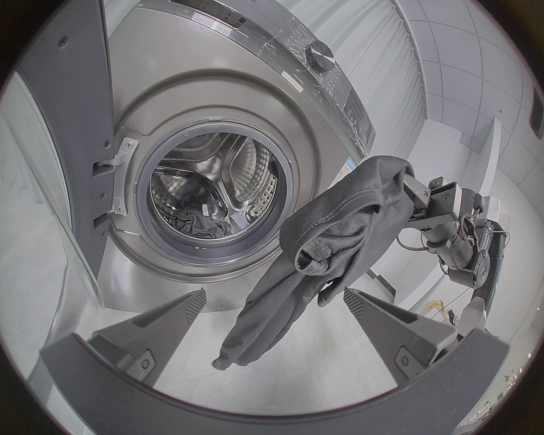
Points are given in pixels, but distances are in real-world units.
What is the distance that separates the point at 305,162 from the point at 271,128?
0.108 m

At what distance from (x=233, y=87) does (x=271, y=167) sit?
0.619ft

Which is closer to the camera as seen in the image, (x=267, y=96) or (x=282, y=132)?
(x=267, y=96)

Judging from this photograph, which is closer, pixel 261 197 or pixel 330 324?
pixel 261 197

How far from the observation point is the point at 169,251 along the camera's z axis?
27.0 cm

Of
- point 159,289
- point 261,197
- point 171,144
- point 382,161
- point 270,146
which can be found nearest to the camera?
point 382,161

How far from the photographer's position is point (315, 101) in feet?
0.708

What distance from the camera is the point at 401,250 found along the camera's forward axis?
5.822 feet

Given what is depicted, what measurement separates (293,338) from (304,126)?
80.4cm

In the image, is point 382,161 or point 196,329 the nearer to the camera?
point 382,161

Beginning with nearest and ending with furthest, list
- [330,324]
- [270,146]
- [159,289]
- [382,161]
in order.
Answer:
[382,161] → [270,146] → [159,289] → [330,324]

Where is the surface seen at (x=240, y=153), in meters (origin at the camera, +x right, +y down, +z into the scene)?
(-0.117, -0.236, 0.514)

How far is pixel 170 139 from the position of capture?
167 millimetres

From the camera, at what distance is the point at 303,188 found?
0.343m

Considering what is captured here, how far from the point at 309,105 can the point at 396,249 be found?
99.21 inches

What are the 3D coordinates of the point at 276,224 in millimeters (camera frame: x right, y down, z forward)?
(13, 18, 366)

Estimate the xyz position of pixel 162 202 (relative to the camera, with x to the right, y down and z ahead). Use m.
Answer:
(-0.429, -0.058, 0.494)

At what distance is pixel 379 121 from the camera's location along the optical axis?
102.0cm

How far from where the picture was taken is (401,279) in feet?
5.738

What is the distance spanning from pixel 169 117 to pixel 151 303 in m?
0.495

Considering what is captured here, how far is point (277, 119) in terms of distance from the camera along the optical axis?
8.85 inches

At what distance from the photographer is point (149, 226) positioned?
22.4cm

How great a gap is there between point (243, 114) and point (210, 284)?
16.95 inches
